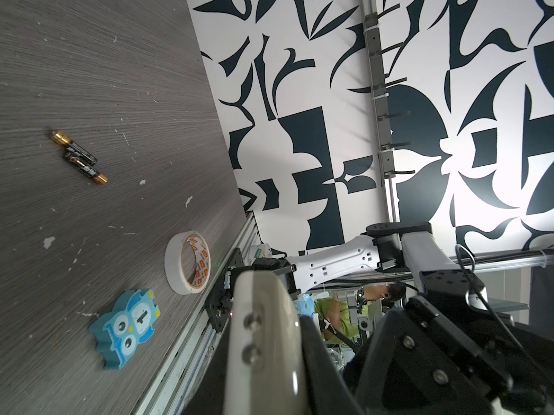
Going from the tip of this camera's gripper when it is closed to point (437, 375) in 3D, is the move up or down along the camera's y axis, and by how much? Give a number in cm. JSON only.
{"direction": "down", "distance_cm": 4.5}

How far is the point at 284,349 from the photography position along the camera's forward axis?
64mm

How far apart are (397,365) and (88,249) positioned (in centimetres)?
28.5

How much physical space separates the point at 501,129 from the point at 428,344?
29.39 inches

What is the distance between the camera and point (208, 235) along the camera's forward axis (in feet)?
1.55

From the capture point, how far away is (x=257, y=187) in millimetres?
763

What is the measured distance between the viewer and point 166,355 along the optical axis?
12.33 inches

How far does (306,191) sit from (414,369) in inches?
24.19

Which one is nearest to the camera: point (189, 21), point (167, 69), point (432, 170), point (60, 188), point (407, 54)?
point (60, 188)

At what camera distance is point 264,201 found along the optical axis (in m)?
0.78

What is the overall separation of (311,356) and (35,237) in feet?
0.80

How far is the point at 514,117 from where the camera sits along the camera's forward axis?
2.046 feet

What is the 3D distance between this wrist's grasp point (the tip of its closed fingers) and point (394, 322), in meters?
0.11

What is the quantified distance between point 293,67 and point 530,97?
609 mm

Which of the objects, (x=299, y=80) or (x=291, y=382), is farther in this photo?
(x=299, y=80)

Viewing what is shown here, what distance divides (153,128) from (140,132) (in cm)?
3.3

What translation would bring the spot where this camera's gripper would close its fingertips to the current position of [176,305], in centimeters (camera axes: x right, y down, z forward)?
(-14.7, 8.9, 25.1)

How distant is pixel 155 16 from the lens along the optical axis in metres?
0.41

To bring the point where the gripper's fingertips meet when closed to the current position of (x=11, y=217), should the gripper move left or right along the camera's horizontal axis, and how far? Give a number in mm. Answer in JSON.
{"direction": "left", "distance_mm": 203}

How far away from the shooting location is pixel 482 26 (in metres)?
0.57

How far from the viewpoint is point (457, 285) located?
0.880ft

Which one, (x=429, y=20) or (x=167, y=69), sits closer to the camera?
(x=167, y=69)

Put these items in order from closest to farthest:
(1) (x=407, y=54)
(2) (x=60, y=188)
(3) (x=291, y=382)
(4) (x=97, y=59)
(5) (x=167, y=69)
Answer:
(3) (x=291, y=382) < (2) (x=60, y=188) < (4) (x=97, y=59) < (5) (x=167, y=69) < (1) (x=407, y=54)

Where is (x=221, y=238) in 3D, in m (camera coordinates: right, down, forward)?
(-0.128, 0.065, 0.535)

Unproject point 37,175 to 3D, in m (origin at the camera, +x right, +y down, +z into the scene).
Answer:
(-0.211, -0.027, 0.195)

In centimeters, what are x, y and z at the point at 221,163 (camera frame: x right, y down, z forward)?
(-14.9, -11.3, 61.0)
